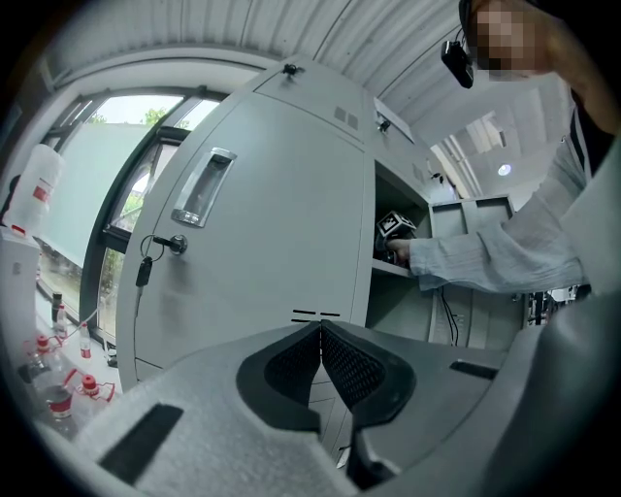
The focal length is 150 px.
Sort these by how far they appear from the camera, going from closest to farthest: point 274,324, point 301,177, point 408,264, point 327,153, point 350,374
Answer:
point 350,374, point 274,324, point 301,177, point 327,153, point 408,264

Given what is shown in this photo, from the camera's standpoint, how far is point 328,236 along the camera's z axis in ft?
0.652

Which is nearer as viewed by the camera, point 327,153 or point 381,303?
point 327,153

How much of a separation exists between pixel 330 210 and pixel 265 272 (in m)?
0.124

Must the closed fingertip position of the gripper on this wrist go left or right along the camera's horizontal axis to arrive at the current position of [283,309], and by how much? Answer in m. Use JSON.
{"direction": "left", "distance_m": 0.044}

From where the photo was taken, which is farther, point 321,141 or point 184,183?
point 321,141

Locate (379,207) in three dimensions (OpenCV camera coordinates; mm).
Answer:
(217, -138, 460)

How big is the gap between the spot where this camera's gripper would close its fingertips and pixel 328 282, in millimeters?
78

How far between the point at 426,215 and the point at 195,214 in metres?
0.551

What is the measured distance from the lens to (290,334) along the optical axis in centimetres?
8.6

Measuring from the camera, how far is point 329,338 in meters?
0.092

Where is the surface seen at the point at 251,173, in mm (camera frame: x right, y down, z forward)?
(-81, -96, 167)

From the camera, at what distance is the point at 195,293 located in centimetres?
12.1

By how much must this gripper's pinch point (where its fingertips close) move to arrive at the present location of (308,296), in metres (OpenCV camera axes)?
(-0.017, 0.005, 0.062)

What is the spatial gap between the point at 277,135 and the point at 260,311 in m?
0.250

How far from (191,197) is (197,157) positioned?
5.9cm

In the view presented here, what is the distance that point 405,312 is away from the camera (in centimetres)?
38.5

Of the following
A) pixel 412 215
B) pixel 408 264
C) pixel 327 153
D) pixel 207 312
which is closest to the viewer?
pixel 207 312

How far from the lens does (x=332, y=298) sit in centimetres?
18.5

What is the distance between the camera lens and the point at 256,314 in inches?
5.68

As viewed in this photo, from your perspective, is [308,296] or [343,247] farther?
[343,247]

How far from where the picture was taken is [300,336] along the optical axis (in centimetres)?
8.4

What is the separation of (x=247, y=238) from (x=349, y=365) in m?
0.149

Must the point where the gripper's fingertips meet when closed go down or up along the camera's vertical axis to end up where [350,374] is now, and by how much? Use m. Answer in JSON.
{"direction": "down", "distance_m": 0.021}

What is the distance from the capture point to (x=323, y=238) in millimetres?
195

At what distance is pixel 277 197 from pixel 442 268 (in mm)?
408

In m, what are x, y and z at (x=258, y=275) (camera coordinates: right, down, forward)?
(-0.062, 0.030, 0.153)
